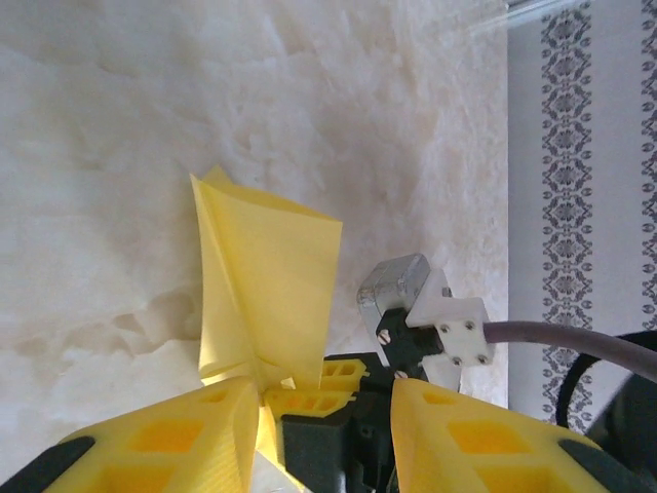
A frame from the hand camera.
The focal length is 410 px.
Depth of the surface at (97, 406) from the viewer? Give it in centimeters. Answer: 17.1 cm
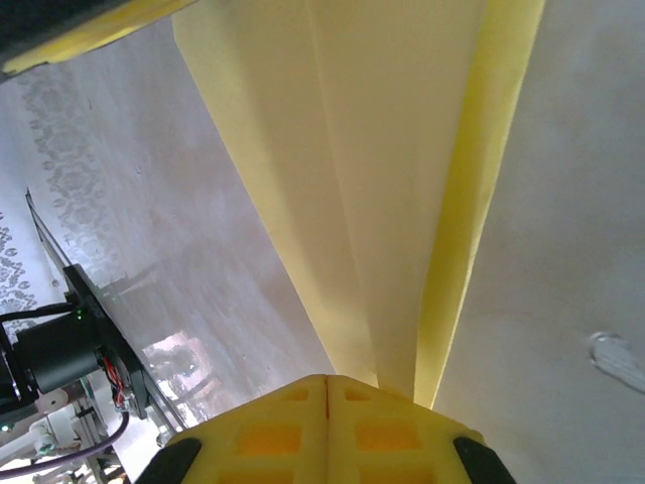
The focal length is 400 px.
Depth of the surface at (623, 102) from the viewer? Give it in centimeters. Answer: 4.5 cm
